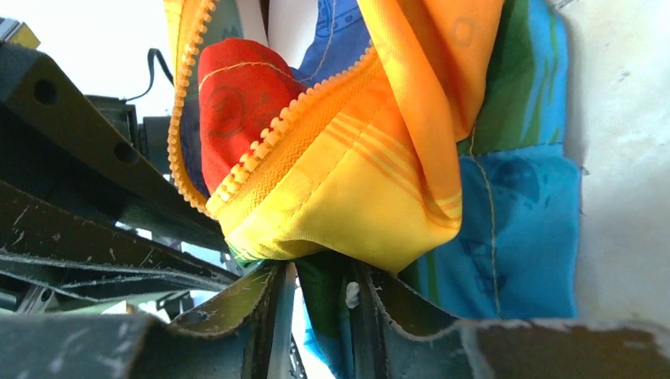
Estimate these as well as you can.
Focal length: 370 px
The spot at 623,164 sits 7 cm from the camera.
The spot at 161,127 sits 38 cm from the camera.
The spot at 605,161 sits 7 cm from the camera.
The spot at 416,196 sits 9 cm from the camera.
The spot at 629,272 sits 7 cm from the camera.
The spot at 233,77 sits 11 cm from the camera.
